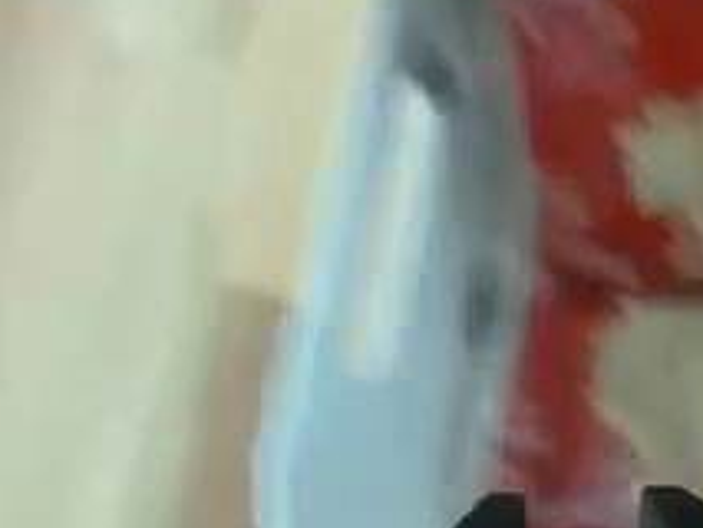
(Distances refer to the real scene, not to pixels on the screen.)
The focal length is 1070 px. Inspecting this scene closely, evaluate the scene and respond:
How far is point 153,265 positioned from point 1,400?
0.194 ft

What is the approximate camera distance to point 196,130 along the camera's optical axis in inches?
12.58

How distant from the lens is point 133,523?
0.956 ft

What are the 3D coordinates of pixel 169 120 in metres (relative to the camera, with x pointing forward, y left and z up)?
(0.324, 0.051, 0.041)

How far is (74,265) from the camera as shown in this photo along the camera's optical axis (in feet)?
1.054

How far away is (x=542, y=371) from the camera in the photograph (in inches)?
9.28

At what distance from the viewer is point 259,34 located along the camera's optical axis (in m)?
0.321

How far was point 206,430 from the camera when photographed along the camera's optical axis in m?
0.292

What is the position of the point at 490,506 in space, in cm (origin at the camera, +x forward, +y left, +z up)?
(10.0, -1.3, -2.3)

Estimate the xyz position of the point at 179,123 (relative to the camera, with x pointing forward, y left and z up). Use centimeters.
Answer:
(32.2, 4.8, 4.0)

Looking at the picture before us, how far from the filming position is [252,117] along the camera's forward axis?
1.029 feet

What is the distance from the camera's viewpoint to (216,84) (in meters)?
0.322

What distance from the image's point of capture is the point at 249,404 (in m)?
0.290
